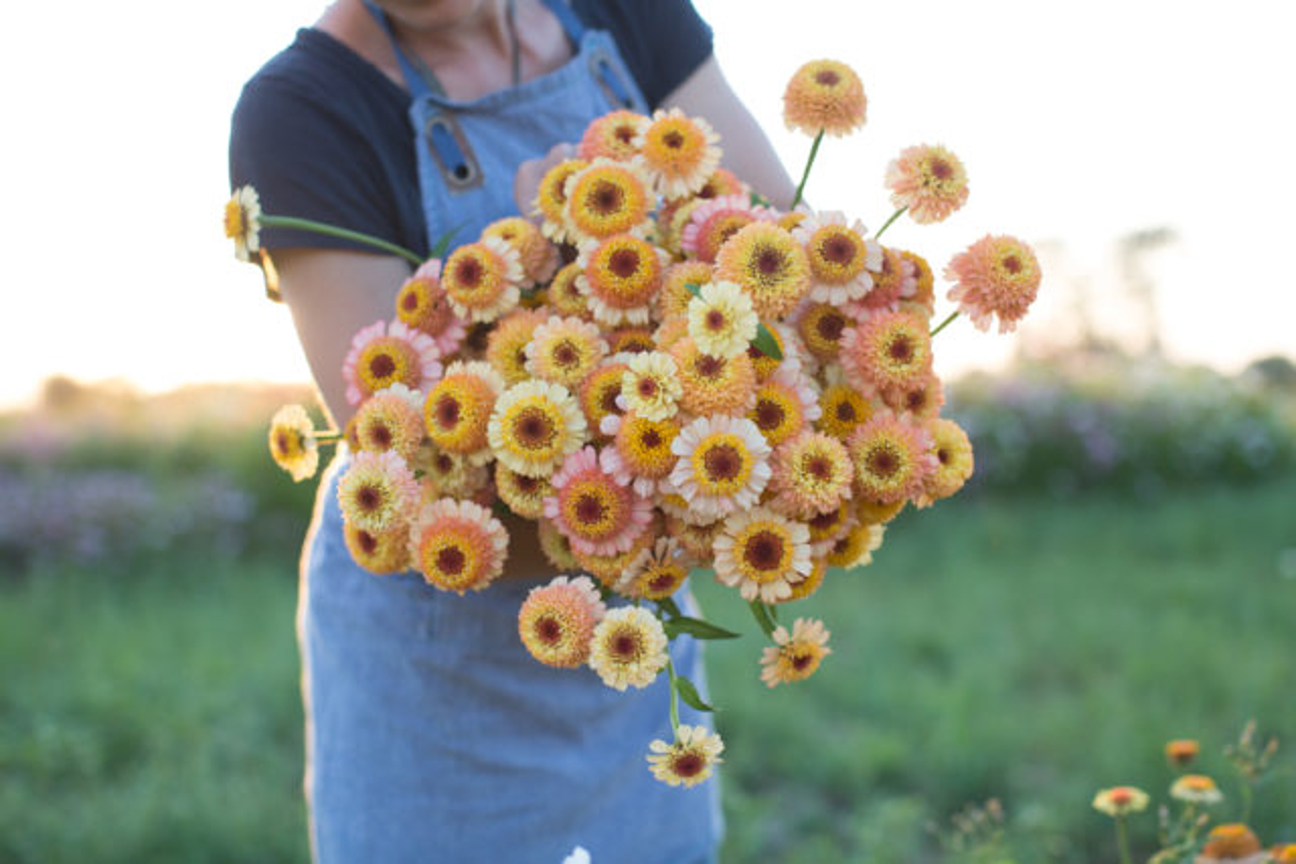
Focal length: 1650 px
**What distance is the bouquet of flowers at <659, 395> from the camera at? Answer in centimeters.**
About 99.6 cm from the camera.

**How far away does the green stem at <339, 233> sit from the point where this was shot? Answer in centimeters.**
About 116.5 cm from the camera.

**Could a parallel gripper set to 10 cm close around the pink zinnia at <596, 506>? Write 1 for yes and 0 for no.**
1

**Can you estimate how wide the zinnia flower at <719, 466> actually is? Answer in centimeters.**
Just about 6.2 cm.

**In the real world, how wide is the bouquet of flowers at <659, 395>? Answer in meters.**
That'd be about 0.467 m.

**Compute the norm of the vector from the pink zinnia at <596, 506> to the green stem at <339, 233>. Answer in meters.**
0.305 m

